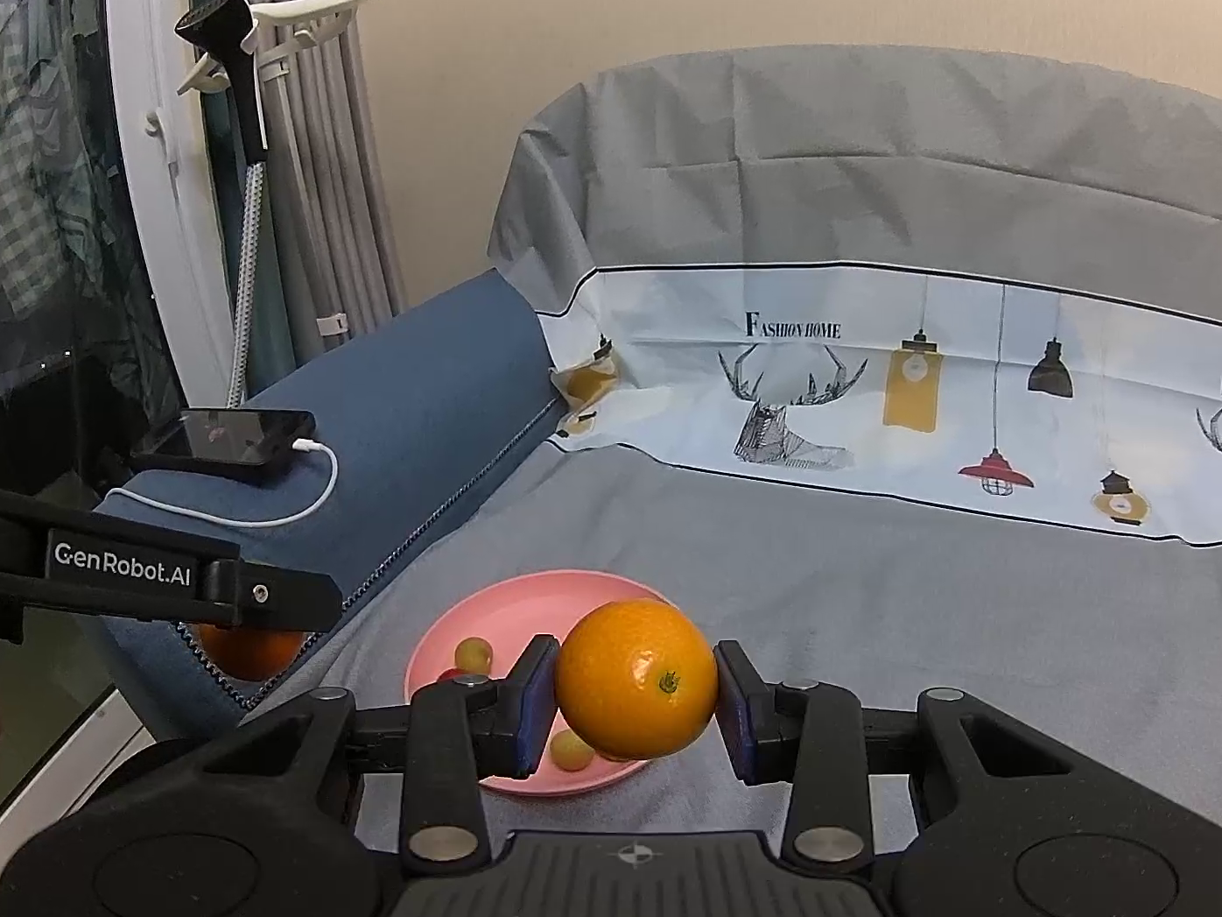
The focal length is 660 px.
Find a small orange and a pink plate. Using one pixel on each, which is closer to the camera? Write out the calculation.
Small orange: pixel (636, 670), depth ≈ 12.0 cm
Pink plate: pixel (524, 607), depth ≈ 48.5 cm
Compare the depths: 12.0 < 48.5
Answer: small orange
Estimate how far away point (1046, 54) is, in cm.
58.3
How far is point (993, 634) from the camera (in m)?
0.427
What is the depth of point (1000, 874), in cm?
4.7
